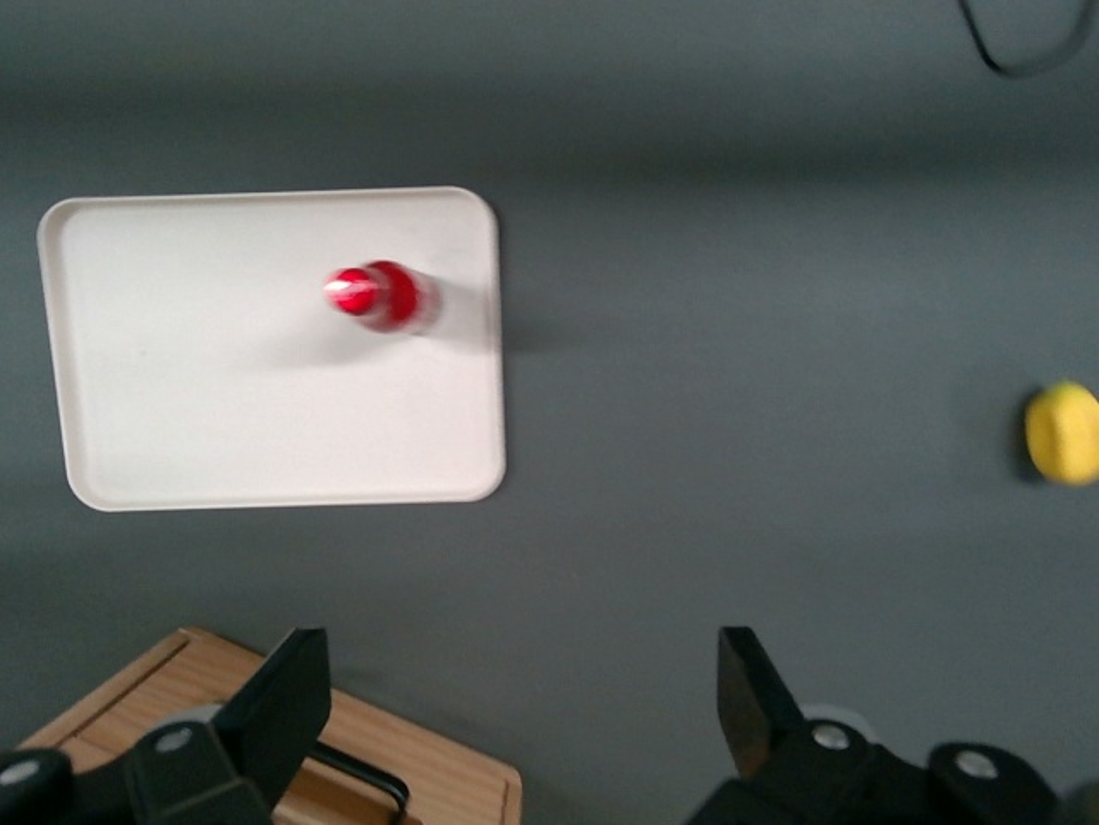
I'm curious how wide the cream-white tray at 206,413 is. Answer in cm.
26.5cm
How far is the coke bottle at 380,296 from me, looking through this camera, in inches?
16.6in
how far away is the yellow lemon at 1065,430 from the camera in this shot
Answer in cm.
54.7cm
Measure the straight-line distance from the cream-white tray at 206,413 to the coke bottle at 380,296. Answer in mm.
252mm
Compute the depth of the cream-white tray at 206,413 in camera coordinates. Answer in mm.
569mm
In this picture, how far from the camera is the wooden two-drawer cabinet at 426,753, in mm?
572mm
